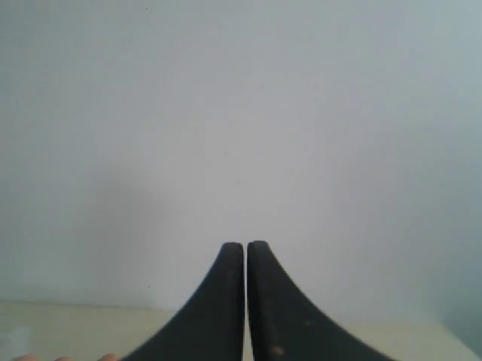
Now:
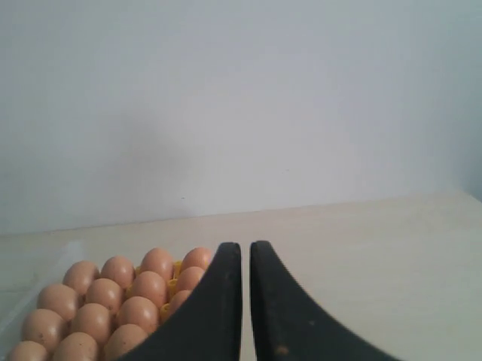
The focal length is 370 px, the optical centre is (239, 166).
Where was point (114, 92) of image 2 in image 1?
[102, 168]
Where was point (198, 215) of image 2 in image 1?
[158, 310]
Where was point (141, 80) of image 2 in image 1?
[133, 161]
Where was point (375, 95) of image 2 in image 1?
[359, 219]
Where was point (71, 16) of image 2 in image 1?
[79, 90]
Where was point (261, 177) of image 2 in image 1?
hidden
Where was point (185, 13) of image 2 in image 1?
[191, 109]
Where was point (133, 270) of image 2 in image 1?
out of view
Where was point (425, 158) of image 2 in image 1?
[401, 290]
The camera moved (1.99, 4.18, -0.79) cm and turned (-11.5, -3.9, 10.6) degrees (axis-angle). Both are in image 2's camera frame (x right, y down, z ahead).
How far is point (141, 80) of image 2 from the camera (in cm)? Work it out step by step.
In image 1: (133, 161)
Lens distortion: small
With the camera's turn undone = (133, 161) rotated by (11.5, 3.9, -10.6) degrees = (152, 104)
Parallax in y = 104 - 80 = 24 px
Pixels from centre = 104 - 166 = -62 px
Depth = (focal length * move down - pixels from centre * move ahead) / parallax = (370 * 4.18 - (-62) * (-0.79)) / 24 = (1546.6 - 48.98) / 24 = 1497.62 / 24 = 62.4 cm
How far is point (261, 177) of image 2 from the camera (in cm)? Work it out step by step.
In image 1: hidden, so can't triangulate
Estimated depth: about 70.7 cm
